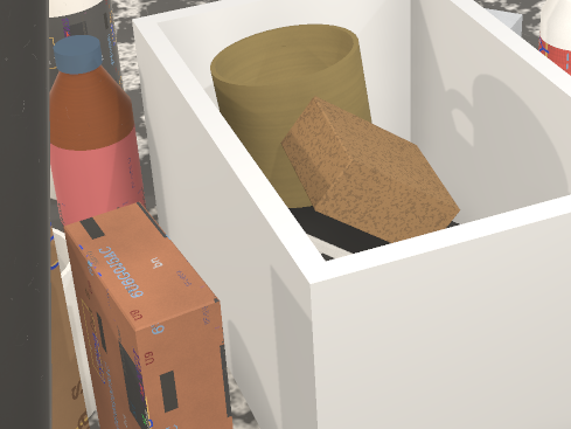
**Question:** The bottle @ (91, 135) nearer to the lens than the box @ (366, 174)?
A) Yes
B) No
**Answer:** B) No

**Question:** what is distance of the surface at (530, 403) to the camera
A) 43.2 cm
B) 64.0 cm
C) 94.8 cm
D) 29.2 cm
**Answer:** B) 64.0 cm

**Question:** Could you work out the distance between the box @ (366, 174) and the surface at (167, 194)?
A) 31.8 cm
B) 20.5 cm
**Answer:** B) 20.5 cm

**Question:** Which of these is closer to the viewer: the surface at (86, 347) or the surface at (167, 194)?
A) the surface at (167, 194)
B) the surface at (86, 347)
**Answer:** B) the surface at (86, 347)

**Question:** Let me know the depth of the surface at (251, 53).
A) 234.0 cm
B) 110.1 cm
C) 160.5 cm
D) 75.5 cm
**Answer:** D) 75.5 cm

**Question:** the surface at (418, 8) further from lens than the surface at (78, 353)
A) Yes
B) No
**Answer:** A) Yes

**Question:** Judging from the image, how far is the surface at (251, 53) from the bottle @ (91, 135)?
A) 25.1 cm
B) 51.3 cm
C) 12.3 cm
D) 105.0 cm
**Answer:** C) 12.3 cm

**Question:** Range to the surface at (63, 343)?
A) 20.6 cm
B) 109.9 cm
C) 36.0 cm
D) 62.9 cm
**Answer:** D) 62.9 cm

